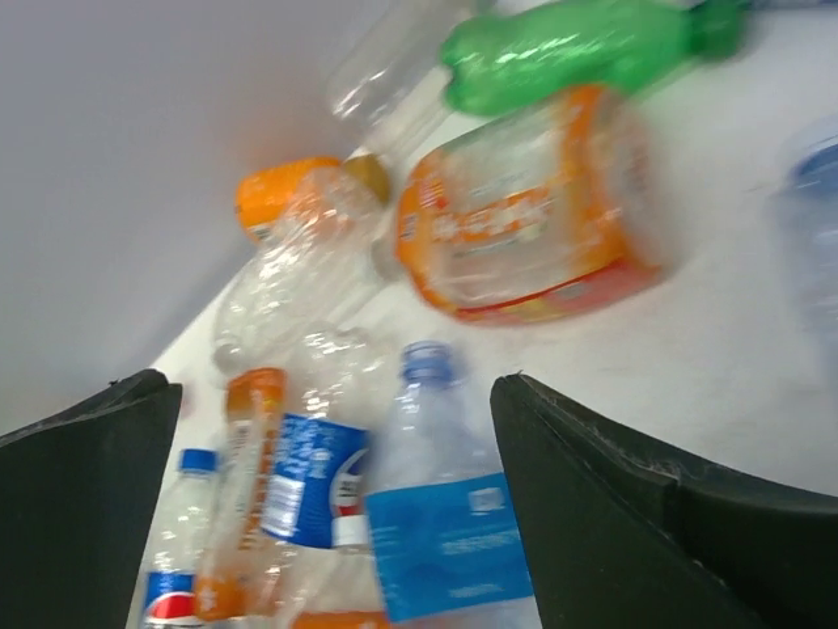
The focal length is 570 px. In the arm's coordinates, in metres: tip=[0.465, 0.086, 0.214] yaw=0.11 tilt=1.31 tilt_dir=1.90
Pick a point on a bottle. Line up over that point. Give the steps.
Bottle: pixel (176, 543)
Going straight down, the gripper lands at: (592, 455)
Gap right in the picture ≈ -0.299 m
Gap up in the picture ≈ -0.046 m
Picture right, in the arm's axes = (cos(yaw), sin(yaw)) = (cos(0.11), sin(0.11)) = (0.994, 0.110)
Picture up, in the arm's axes = (-sin(yaw), cos(yaw)) = (-0.110, 0.994)
Move = gap right * picture right + gap up * picture up = -0.299 * (0.994, 0.110) + (-0.046) * (-0.110, 0.994) = (-0.292, -0.079) m
Goal = tip + move = (0.465, 0.086) + (-0.292, -0.079) = (0.173, 0.007) m
Length of the move = sqrt((-0.292)^2 + (-0.079)^2) = 0.302 m
Lined up before moving (within 0.02 m)? 0.302 >= 0.02, so no
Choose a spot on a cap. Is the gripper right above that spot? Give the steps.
Cap: pixel (716, 45)
Going straight down, the gripper lands at: (592, 455)
Gap right in the picture ≈ 0.101 m
Gap up in the picture ≈ 0.207 m
Picture right, in the arm's axes = (cos(yaw), sin(yaw)) = (cos(0.11), sin(0.11)) = (0.994, 0.110)
Picture up, in the arm's axes = (-sin(yaw), cos(yaw)) = (-0.110, 0.994)
Move = gap right * picture right + gap up * picture up = 0.101 * (0.994, 0.110) + 0.207 * (-0.110, 0.994) = (0.078, 0.217) m
Goal = tip + move = (0.465, 0.086) + (0.078, 0.217) = (0.543, 0.303) m
Length of the move = sqrt(0.078^2 + 0.217^2) = 0.231 m
Lined up (within 0.02 m)? 0.231 >= 0.02, so no
